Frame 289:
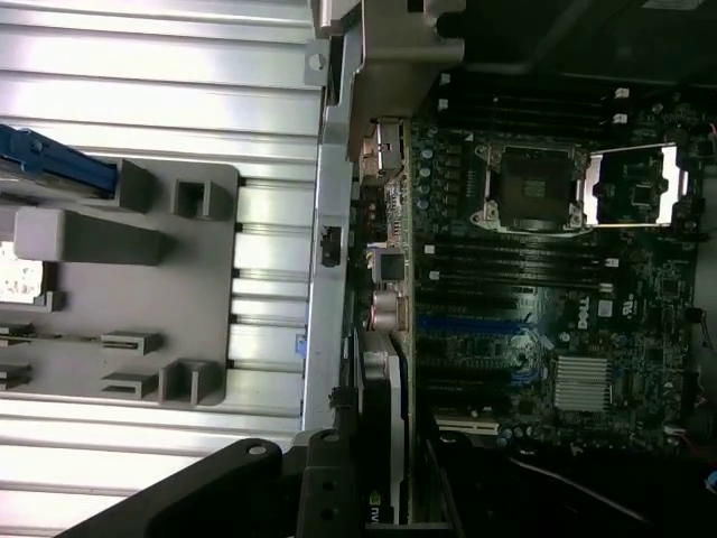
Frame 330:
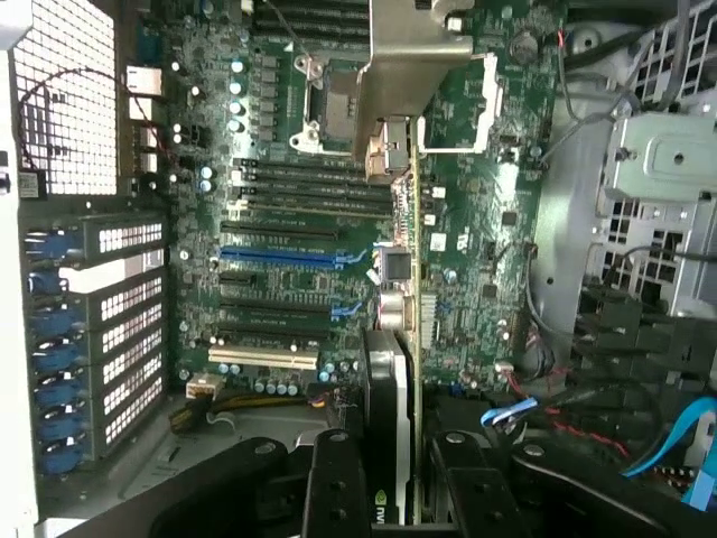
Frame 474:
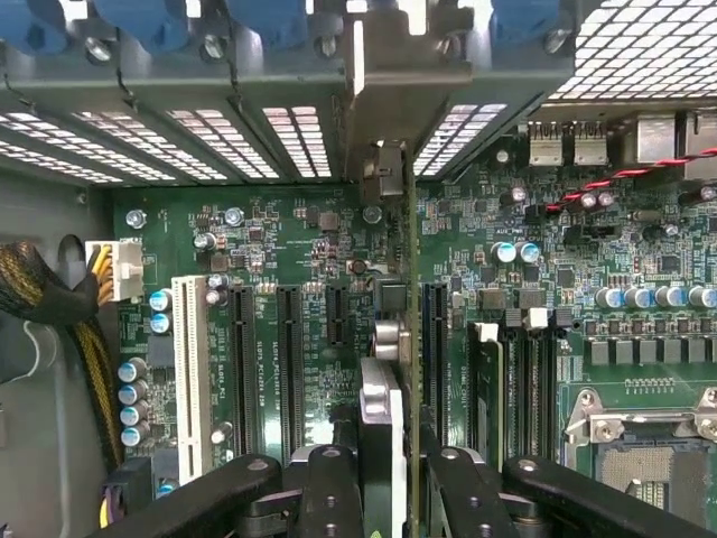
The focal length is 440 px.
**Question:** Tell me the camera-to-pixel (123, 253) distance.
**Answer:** 6.7in

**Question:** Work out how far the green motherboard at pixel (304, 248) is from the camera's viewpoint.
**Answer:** 7.4in

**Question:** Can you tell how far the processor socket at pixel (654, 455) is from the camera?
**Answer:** 7.5in

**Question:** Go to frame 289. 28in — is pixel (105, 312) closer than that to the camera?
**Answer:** Yes

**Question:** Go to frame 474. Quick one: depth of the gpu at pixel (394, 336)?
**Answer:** 5.2in

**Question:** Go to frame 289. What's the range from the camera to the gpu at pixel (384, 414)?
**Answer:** 5.0in

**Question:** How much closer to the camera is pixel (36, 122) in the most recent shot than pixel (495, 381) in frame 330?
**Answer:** 10.6in

